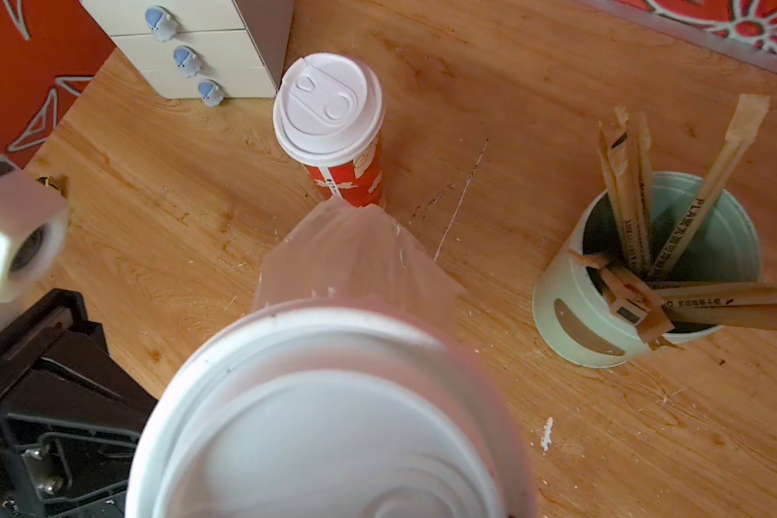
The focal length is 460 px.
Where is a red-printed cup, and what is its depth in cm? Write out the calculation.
Location: (330, 93)
Edge pixels: (275, 130), (379, 130)
Size in the image = 379 - 275 = 104 px
Real size: about 8.3 cm
Distance = focal length * real size / size in the image = 460 * 8.3 / 104 = 36.7 cm
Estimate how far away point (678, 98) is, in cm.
47.3
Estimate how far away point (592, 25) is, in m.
0.516
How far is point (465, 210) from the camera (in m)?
0.493
